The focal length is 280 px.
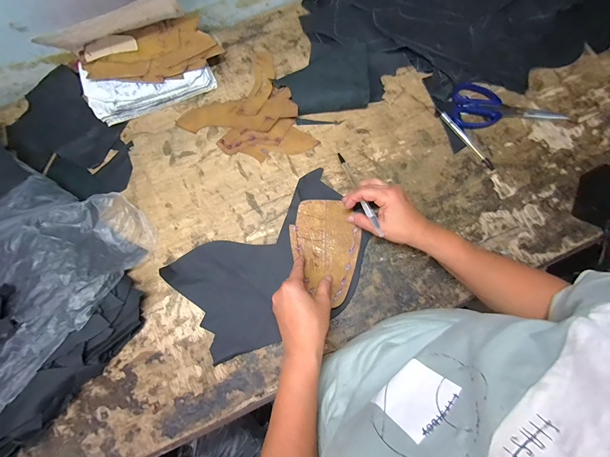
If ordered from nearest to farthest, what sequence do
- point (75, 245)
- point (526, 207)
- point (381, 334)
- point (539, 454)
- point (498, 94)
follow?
point (539, 454), point (381, 334), point (75, 245), point (526, 207), point (498, 94)

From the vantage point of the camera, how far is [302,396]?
291 millimetres

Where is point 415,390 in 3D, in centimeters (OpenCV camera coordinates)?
(9.3, 13.7, 23.4)

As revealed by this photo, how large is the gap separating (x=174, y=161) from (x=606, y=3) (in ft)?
2.735

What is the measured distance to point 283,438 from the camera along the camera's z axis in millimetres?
278

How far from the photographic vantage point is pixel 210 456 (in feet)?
2.679

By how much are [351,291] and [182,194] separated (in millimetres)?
301

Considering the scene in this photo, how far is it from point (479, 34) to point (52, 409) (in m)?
0.837

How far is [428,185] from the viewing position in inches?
17.47

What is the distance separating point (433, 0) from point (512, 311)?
1.734 feet

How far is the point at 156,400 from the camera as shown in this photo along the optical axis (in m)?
0.368

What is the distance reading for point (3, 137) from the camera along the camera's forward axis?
471 millimetres

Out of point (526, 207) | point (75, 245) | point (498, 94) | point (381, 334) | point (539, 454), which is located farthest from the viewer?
point (498, 94)

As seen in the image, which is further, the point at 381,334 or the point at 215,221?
the point at 215,221

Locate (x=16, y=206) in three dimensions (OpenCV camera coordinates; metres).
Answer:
(-0.381, -0.030, 0.369)

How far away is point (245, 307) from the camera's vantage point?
0.400m

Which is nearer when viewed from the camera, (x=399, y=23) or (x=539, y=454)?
(x=539, y=454)

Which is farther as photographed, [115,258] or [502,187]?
[502,187]

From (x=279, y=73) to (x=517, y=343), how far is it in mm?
508

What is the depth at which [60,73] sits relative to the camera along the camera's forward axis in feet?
1.625

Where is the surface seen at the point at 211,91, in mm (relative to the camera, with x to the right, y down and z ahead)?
(-164, -240, 489)

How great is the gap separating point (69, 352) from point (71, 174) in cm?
27.7

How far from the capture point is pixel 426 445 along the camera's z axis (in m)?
0.196
